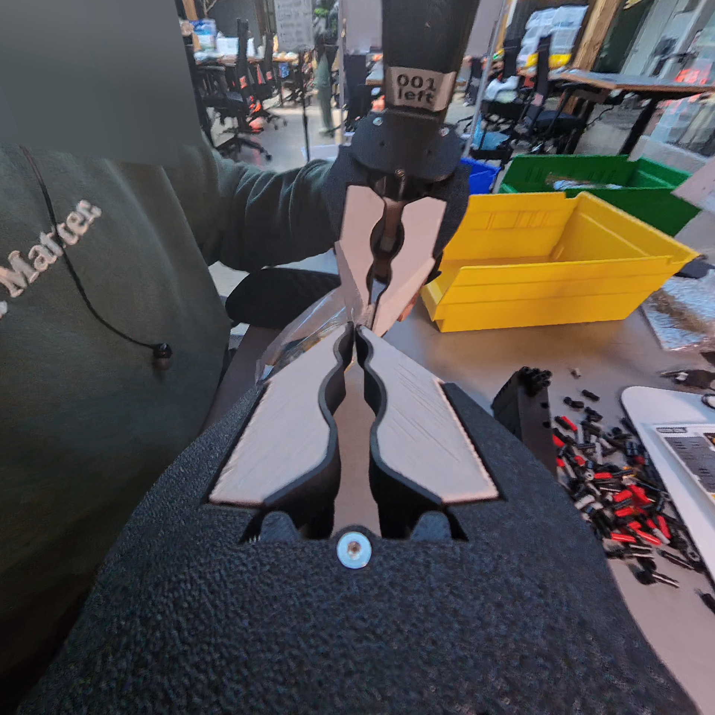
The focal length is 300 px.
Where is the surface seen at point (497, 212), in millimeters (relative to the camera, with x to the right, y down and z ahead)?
(226, -234, 484)

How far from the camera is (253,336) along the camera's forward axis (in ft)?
1.28

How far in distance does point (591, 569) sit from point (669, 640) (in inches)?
9.98

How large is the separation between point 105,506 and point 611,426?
44.4 centimetres

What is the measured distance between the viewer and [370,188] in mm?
199

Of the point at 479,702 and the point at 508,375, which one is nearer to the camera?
the point at 479,702

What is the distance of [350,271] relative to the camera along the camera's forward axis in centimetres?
17.6

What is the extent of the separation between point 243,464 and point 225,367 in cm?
32.9

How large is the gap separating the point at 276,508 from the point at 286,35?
2.66 meters

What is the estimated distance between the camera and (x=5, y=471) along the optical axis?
6.32 inches

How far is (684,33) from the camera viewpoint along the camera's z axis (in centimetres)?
432.4

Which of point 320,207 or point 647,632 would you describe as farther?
point 320,207

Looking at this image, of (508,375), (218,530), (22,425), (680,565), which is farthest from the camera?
(508,375)

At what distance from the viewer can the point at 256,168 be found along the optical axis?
38.0 centimetres

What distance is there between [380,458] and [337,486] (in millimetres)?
17

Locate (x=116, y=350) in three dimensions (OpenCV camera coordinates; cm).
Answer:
(-17.2, -0.5, 21.4)

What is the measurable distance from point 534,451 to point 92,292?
324mm

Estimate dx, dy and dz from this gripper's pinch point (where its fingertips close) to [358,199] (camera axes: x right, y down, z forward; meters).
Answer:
(0.001, -0.085, 0.036)

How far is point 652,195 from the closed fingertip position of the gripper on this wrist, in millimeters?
659

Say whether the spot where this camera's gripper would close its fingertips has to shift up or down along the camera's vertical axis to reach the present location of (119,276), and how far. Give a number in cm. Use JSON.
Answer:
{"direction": "up", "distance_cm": 4.5}

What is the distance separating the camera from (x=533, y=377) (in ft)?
0.78

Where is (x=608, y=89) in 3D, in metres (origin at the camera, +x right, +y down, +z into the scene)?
(2.023, -2.158, 2.415)

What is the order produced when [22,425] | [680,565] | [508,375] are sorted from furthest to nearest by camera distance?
1. [508,375]
2. [680,565]
3. [22,425]

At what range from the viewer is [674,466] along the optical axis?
0.27 m

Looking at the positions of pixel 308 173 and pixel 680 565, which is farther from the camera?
pixel 308 173

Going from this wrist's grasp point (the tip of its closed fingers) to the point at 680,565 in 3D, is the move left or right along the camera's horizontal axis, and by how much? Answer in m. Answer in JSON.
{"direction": "right", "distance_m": 0.236}

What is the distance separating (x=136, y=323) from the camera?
0.23 m
